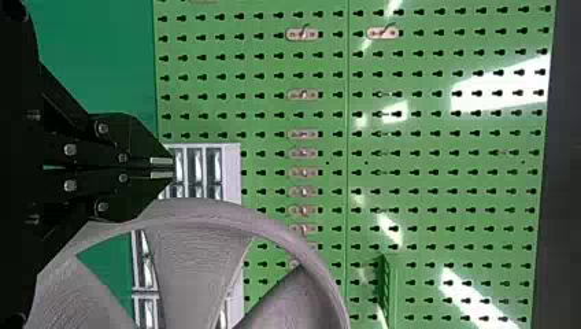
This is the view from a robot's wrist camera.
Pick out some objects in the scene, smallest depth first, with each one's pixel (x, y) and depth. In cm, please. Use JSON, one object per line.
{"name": "gray plastic fan", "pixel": [198, 247], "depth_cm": 23.1}
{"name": "green pegboard", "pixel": [410, 133], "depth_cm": 76.0}

